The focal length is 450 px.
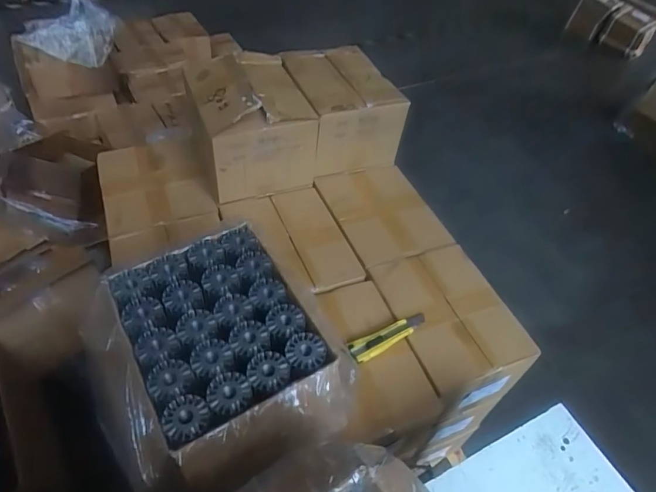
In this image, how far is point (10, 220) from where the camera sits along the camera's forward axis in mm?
1237

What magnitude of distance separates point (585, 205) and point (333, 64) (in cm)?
154.5

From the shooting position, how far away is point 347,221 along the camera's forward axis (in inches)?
38.05

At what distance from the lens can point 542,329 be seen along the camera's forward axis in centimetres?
177.9

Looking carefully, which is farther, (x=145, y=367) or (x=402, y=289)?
(x=402, y=289)

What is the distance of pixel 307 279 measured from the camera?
85.5 centimetres

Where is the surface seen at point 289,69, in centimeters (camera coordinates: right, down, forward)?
(-8.9, -41.1, 105.6)

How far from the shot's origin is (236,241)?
695mm

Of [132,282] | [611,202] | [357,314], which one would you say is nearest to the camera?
[132,282]

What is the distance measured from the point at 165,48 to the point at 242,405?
2014 millimetres

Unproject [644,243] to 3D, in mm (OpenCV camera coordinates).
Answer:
(1357, -11, 1943)

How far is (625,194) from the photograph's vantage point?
6.684 ft

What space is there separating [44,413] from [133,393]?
65.6 centimetres

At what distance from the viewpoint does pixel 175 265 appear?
656mm

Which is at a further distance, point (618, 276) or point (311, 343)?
point (618, 276)

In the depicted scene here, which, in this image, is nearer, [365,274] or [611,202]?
[365,274]

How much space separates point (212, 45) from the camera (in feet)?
6.741

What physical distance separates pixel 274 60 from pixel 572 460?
959 mm

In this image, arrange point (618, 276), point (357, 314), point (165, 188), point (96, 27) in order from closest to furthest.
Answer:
point (357, 314), point (165, 188), point (96, 27), point (618, 276)

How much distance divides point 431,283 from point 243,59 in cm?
66.0

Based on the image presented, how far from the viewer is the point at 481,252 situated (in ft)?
6.952

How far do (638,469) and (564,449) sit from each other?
1.124 meters

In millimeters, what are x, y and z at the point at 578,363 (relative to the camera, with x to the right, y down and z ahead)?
(902, 422, 1631)
